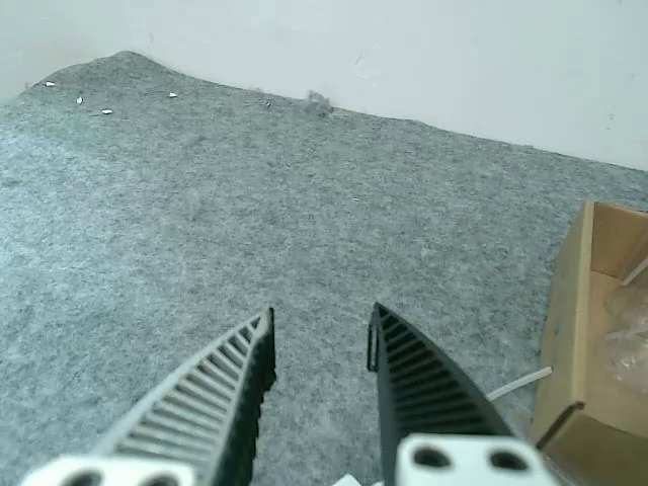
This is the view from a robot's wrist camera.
- larger camera distance the point at 629,101 or the point at 159,33: point at 159,33
- camera-to-point at 602,251 distance (cm): 26.2
- camera-to-point at 527,128 distance (cm): 43.8
- front-most of the point at 433,260, the point at 380,142: point at 433,260
- true distance the point at 602,251 to the point at 159,33 (cm): 45.4
